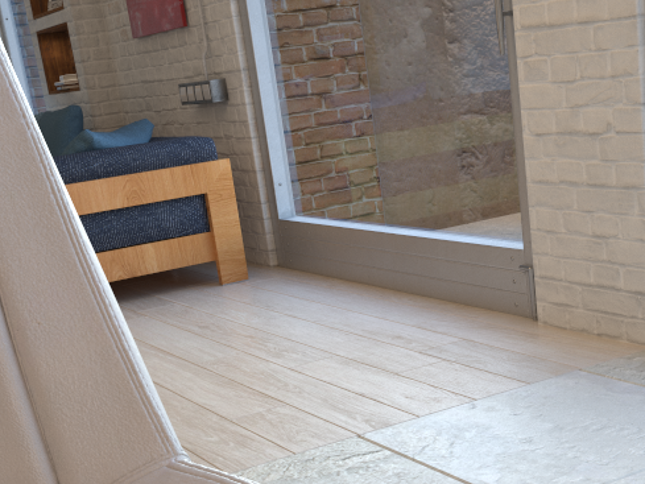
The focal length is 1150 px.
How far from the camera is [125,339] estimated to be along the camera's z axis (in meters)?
1.18

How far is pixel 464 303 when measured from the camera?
4108 mm

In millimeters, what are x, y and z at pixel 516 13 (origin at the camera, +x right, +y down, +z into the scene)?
(574, -661, 3532)

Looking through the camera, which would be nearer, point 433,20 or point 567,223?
point 567,223

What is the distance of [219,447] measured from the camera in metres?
2.85

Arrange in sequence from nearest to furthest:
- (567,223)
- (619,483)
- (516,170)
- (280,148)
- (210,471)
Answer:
(210,471) < (619,483) < (567,223) < (516,170) < (280,148)

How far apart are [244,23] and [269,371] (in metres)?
2.21

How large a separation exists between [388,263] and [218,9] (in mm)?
1582

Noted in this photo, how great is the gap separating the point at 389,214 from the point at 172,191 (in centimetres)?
101

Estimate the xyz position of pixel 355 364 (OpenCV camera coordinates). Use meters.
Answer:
(0.10, 0.37, 3.48)

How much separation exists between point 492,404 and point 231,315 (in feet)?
5.81

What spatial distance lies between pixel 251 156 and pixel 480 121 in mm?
1706

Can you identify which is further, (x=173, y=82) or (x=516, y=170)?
(x=173, y=82)

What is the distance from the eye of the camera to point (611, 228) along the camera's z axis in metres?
3.29

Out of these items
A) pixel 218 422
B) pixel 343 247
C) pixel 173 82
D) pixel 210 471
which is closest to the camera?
pixel 210 471

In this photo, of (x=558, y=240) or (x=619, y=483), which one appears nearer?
(x=619, y=483)

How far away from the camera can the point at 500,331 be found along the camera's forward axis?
3645 mm

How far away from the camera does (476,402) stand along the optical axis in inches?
115

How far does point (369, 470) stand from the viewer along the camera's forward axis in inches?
99.6

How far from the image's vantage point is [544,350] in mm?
3351

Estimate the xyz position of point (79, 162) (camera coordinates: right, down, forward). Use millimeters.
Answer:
(-984, -307, 4884)

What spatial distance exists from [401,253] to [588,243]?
1158 mm

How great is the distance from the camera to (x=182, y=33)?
231 inches
